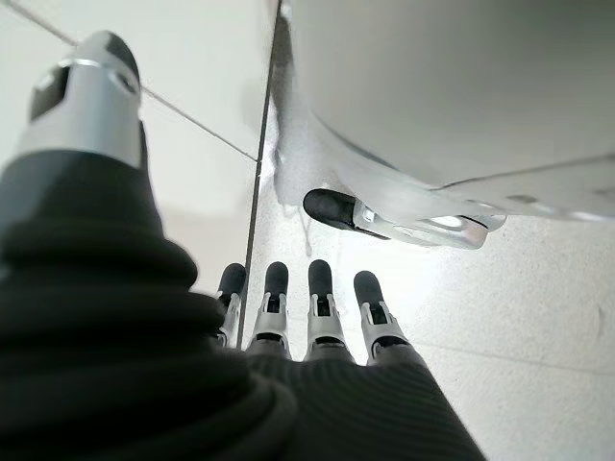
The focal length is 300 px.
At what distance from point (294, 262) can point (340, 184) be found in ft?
0.565

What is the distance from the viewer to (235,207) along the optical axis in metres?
0.449

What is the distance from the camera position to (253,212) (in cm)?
56.5

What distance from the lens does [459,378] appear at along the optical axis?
0.543 metres

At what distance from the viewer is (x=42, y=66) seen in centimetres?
16.0

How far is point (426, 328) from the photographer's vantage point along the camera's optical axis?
55.0 centimetres

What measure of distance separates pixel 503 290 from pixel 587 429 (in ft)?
0.879

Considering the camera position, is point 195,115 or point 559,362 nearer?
point 195,115

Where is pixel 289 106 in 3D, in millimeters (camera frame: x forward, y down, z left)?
(577, -206, -5)

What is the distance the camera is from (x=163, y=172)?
0.889ft

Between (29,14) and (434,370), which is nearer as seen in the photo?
(29,14)

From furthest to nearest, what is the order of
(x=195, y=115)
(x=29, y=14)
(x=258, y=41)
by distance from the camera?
1. (x=258, y=41)
2. (x=195, y=115)
3. (x=29, y=14)

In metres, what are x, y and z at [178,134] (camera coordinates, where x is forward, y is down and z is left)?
(0.286, -0.075, 0.103)

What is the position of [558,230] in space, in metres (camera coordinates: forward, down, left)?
(0.530, 0.027, -0.464)

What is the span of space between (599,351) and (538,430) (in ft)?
0.555

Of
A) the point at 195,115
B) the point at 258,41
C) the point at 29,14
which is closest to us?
the point at 29,14

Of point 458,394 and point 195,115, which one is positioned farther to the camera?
point 458,394

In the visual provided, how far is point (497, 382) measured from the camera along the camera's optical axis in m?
0.537

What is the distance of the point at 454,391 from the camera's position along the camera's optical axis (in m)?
0.545

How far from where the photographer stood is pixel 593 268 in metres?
0.522

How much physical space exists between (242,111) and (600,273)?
0.644 m

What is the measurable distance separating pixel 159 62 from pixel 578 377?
766mm

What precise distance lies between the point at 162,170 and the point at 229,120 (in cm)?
15.1
